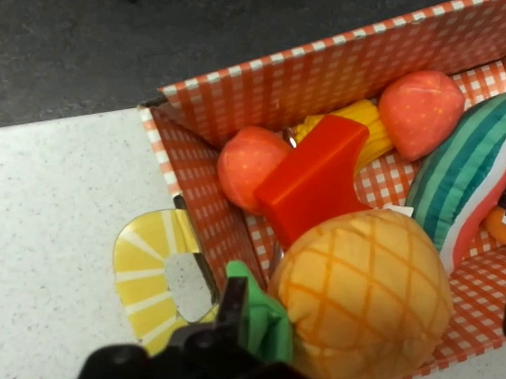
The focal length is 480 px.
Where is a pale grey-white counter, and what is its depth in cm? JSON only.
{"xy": [6, 258], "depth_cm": 31.6}
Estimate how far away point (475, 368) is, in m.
0.361
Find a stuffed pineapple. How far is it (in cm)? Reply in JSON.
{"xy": [366, 294], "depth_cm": 21.2}
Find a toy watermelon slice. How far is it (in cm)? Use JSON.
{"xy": [473, 171], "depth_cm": 28.8}
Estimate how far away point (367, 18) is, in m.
1.206
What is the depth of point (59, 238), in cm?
31.9
